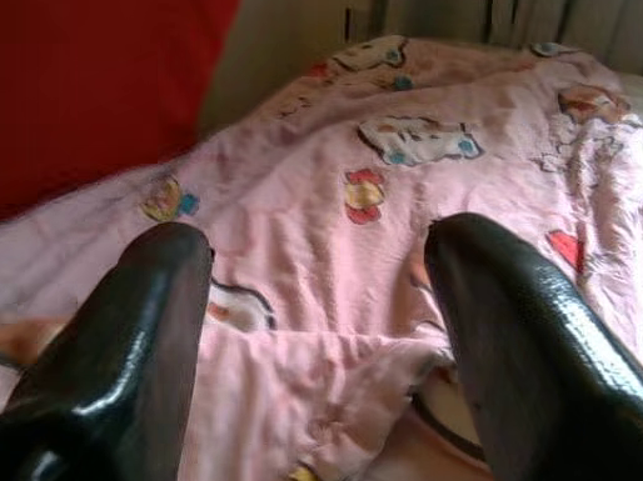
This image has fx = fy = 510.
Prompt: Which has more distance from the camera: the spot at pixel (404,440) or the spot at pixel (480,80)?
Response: the spot at pixel (480,80)

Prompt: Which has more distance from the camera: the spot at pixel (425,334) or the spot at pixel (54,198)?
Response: the spot at pixel (54,198)

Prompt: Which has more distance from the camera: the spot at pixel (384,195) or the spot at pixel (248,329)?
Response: the spot at pixel (384,195)

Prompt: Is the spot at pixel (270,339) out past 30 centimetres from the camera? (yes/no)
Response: yes

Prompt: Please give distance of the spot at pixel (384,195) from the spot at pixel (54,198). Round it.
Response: about 43 centimetres

